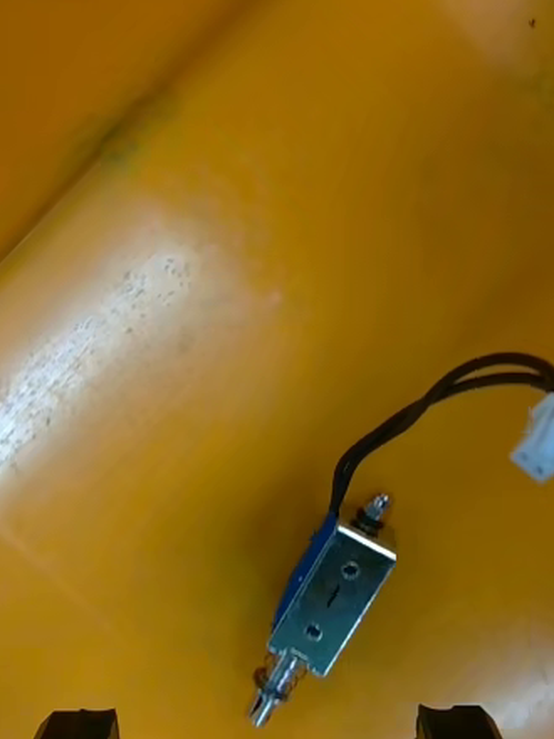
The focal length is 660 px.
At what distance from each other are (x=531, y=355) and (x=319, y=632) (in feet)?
0.224

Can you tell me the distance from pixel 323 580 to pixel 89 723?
1.93 inches

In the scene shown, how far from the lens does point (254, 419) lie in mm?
134

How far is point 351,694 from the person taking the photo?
0.471 ft

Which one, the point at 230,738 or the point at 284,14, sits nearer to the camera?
the point at 284,14

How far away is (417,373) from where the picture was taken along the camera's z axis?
0.131 m

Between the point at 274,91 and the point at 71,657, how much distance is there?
0.127 m

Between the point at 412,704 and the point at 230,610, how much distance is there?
47 millimetres

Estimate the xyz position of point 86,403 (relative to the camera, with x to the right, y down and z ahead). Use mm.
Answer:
(-39, 7, 135)

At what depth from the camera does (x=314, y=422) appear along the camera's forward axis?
0.439ft

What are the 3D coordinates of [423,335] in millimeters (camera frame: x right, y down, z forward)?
(29, -7, 130)

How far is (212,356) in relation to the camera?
0.132 meters

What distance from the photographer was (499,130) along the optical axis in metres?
0.124

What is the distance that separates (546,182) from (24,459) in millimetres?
117

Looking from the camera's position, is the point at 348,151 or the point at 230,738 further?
the point at 230,738

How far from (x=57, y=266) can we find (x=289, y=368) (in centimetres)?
5.0

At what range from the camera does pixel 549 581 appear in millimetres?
137

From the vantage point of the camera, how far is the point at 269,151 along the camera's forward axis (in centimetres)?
12.6

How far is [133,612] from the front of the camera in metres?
0.142

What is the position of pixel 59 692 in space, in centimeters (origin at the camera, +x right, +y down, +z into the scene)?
(-5.0, 7.5, 14.6)

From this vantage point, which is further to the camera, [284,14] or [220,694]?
[220,694]
